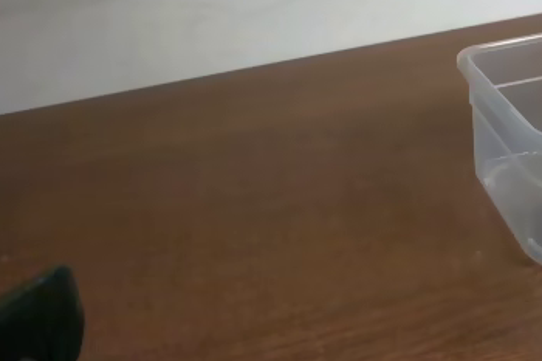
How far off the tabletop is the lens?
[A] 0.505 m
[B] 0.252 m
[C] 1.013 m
[B] 0.252 m

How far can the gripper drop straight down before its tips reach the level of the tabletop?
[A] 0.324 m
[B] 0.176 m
[B] 0.176 m

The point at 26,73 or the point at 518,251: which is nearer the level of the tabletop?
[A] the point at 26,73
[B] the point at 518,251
[B] the point at 518,251

